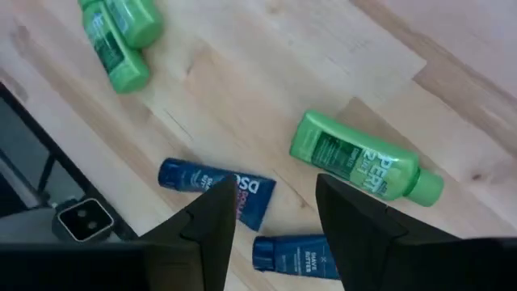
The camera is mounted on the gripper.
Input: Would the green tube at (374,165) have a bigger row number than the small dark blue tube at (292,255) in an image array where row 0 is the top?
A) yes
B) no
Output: B)
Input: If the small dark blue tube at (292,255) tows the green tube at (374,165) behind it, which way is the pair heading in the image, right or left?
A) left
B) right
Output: A)
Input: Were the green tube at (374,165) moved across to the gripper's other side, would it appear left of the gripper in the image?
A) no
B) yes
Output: B)
